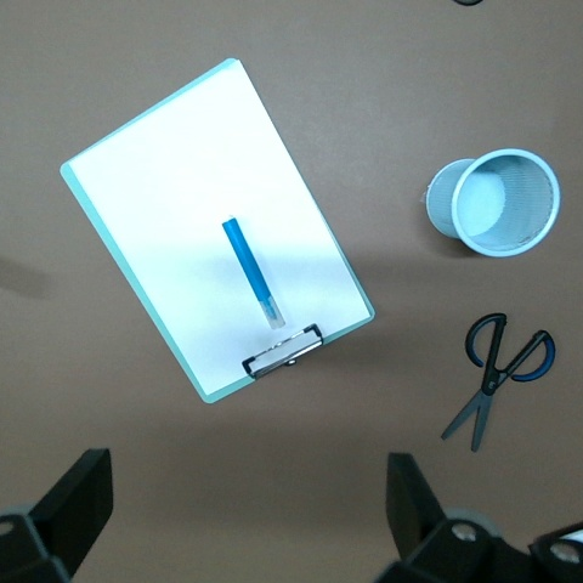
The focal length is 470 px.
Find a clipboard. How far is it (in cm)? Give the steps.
Location: (215, 224)
Endpoints: (146, 110), (283, 362)
Size in the image = sqrt((283 - 146)**2 + (362 - 110)**2) = 287 px
Real size ~ 30.5 cm
Distance from the camera = focal length * real size / size in the image = 470 * 30.5 / 287 = 49.9 cm
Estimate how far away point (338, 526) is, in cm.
57.2
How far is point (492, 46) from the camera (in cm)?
45.7
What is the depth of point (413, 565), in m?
0.090
